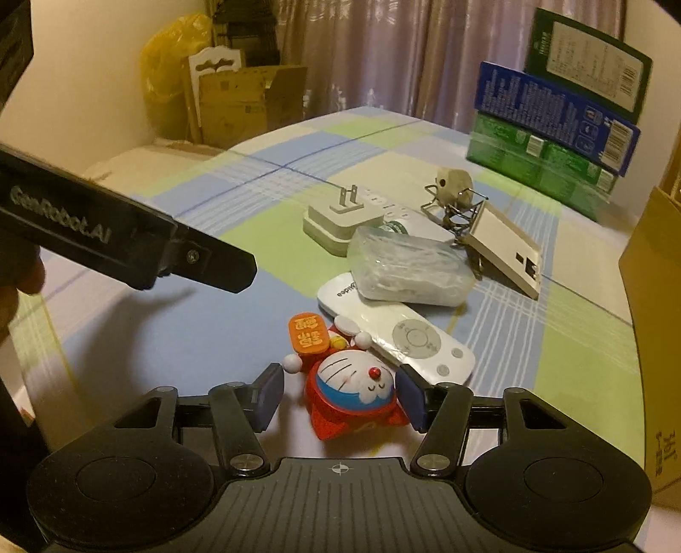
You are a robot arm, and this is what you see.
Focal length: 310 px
Operator: Depth estimate for the red Doraemon toy located at <353, 396>, please.
a) 0.426 m b) 0.223 m c) 0.116 m
Robot: c
Operator: The white plug adapter located at <340, 220> from the red Doraemon toy located at <353, 396>, distance?
a) 0.089 m b) 0.179 m
Robot: b
Operator: The white plug adapter located at <340, 220> — depth?
a) 0.522 m b) 0.265 m
Robot: b
Operator: Distance of the white remote located at <400, 336> relative to the tan panel located at <506, 250>?
a) 0.113 m b) 0.162 m c) 0.079 m d) 0.233 m
Robot: b
Operator: The white remote located at <400, 336> and the tan panel located at <506, 250>: which is further from the camera?
a) the tan panel b) the white remote
Robot: a
Operator: Can you tell if point <148, 51> is more than 0.52 m away from the camera?
a) Yes b) No
Robot: a
Operator: Tell me which of point <421, 114> and point <190, 341> sits nearer to the lens.
a) point <190, 341> b) point <421, 114>
Robot: a
